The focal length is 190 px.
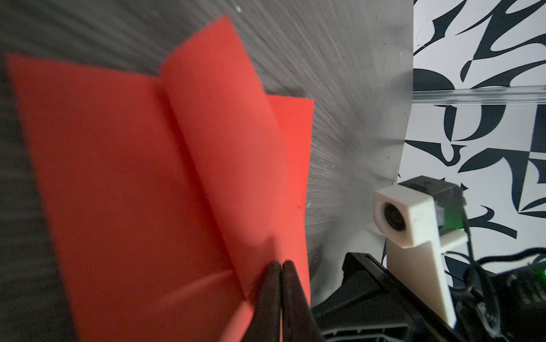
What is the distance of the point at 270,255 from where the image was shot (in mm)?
91

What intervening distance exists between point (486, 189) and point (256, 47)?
0.795 meters

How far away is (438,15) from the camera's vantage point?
0.407 meters

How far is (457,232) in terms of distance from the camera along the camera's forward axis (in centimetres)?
12.5

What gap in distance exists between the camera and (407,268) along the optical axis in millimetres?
141

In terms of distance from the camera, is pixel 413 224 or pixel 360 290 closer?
pixel 413 224

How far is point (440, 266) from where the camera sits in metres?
0.120

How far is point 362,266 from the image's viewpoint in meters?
0.160

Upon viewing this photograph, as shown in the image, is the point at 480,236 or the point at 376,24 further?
the point at 480,236

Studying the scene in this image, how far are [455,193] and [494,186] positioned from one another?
2.212 ft

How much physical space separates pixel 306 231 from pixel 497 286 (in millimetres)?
150

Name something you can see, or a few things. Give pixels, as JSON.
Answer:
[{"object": "single red paper plane", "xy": [133, 177]}]

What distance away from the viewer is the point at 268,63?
0.078 metres

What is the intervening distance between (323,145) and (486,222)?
2.365 ft

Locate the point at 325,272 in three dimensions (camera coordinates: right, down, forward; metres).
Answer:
(0.045, 0.097, 0.182)

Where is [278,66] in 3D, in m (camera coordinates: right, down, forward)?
(0.000, -0.040, 0.084)

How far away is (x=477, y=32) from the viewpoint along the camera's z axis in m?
0.426

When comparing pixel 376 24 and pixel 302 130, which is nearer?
pixel 302 130
